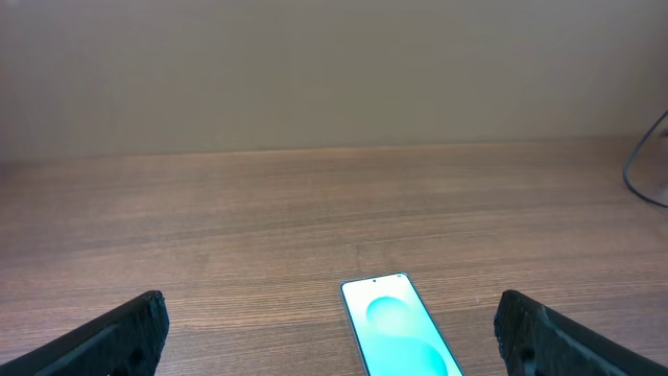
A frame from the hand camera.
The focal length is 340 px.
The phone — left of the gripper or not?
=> nope
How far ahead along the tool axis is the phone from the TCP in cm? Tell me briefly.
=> About 11.4 cm.
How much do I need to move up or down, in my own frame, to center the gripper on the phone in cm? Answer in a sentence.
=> Moving 16.0 cm down aligns it.
